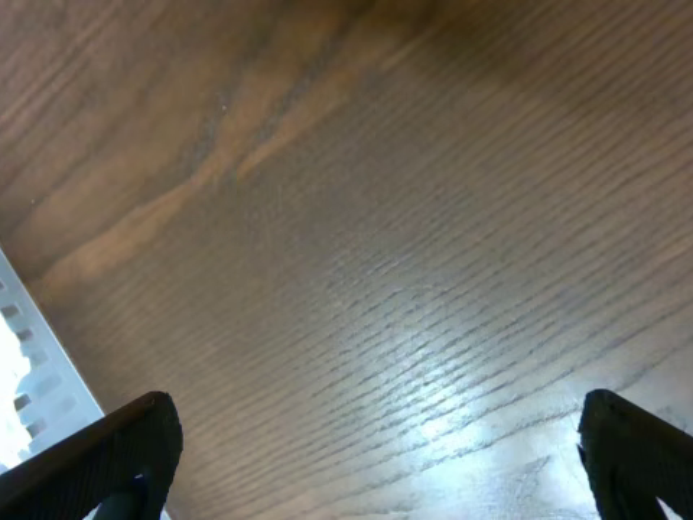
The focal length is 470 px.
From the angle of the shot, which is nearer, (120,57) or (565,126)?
(565,126)

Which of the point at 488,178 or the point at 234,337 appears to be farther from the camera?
the point at 234,337

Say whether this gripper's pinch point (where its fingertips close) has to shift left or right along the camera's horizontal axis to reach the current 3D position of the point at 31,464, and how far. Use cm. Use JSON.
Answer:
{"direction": "left", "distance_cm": 4.8}

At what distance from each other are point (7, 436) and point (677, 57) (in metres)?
0.311

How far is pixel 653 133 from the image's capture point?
0.165m

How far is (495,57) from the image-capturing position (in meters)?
0.171

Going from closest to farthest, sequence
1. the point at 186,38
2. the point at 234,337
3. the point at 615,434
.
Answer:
the point at 615,434, the point at 186,38, the point at 234,337

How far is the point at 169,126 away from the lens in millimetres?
207

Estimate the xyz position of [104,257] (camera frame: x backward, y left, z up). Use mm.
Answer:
(-232, 116, 1)

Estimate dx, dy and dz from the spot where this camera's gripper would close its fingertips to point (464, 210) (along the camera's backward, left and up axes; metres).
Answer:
(-0.093, -0.043, 0.055)

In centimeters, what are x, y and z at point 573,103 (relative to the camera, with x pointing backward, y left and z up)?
(-16.9, -8.5, 5.8)

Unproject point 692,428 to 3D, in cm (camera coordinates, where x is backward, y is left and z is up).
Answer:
(-18.8, -14.6, -7.1)

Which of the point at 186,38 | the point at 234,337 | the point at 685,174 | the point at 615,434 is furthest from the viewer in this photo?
the point at 234,337

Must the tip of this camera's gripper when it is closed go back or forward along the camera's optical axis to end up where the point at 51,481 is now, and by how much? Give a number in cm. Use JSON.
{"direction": "back", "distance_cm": 3.2}

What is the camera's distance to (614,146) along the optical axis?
16.9 centimetres

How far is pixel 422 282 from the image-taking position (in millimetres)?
199

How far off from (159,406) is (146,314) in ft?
0.517

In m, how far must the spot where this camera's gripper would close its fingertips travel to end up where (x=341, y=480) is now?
0.159

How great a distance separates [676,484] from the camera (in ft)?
0.209

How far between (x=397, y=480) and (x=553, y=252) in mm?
132

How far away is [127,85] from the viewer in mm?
207

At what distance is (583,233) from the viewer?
179 mm

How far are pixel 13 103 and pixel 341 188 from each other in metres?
0.159

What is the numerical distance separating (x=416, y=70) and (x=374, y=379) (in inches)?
5.28

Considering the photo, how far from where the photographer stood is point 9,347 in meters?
0.230

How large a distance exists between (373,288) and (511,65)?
10.4 centimetres

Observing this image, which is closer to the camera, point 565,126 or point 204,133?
point 565,126
